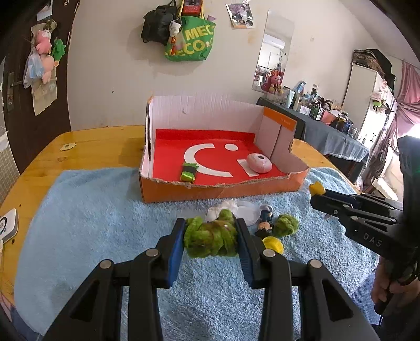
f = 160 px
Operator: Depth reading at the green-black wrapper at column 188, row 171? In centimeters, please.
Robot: 25.9
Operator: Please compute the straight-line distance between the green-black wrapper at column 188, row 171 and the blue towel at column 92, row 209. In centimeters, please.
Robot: 16.5
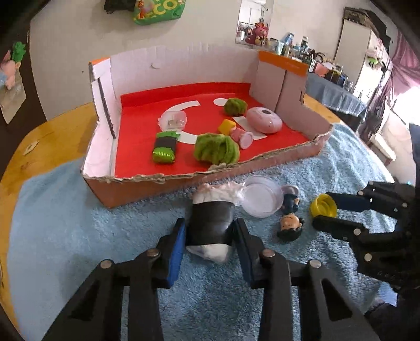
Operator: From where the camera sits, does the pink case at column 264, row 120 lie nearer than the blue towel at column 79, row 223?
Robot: no
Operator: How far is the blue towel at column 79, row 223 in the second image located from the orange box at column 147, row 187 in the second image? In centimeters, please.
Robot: 8.9
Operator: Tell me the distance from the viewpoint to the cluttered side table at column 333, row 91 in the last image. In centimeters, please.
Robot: 75.8
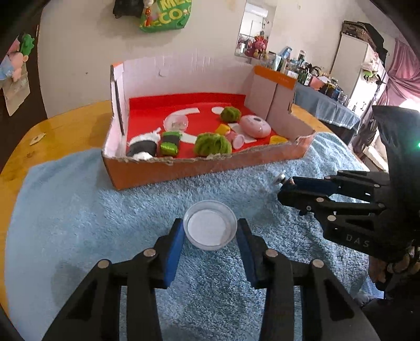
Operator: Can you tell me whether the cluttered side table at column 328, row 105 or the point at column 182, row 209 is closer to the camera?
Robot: point at column 182, row 209
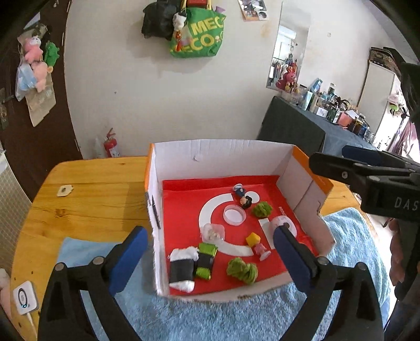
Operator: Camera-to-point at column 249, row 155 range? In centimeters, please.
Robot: 31.0
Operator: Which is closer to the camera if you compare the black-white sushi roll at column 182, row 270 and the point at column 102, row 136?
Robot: black-white sushi roll at column 182, row 270
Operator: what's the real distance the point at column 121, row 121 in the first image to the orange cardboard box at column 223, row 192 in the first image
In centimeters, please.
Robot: 144.6
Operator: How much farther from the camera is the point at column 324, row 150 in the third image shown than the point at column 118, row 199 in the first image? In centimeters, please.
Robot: 7.5
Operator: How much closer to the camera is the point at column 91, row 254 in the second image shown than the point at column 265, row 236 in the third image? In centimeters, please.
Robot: 4.5
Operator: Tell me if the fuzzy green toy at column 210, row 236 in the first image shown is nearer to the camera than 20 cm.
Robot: yes
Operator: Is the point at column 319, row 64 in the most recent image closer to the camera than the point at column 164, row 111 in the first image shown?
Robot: no
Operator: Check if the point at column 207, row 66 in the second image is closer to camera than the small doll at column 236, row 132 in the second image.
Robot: no
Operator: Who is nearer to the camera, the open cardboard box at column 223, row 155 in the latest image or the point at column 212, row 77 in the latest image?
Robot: open cardboard box at column 223, row 155 in the latest image
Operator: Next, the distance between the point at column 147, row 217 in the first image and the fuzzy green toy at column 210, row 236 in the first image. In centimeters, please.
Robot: 12.7
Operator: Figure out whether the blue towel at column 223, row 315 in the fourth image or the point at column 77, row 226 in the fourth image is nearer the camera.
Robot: blue towel at column 223, row 315 in the fourth image
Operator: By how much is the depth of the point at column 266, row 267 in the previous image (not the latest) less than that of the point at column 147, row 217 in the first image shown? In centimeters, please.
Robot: 12.8
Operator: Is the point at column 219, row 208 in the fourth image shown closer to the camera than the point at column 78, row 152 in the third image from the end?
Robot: no
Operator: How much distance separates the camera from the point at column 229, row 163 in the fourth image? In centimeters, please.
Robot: 31.4
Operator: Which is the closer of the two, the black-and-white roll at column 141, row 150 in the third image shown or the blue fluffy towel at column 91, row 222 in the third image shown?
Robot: blue fluffy towel
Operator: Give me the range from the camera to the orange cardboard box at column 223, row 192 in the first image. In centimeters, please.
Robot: 22.9
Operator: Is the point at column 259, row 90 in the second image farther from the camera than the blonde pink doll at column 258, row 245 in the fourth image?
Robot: yes
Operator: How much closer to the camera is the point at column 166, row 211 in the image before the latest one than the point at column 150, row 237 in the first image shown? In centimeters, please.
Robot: 2.7
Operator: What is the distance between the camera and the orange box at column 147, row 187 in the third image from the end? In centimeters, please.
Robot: 11.7
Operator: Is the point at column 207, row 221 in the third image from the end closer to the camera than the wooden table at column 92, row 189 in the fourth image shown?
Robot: yes
